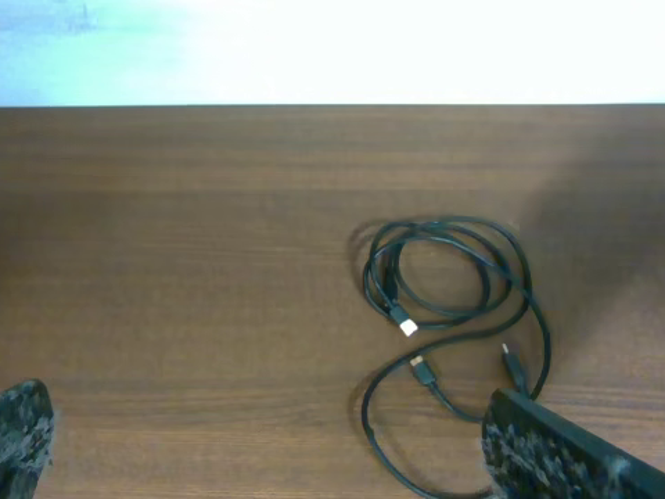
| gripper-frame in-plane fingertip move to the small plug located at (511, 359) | right by 23 centimeters, then down by 22 centimeters |
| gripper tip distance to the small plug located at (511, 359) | 43 centimeters |
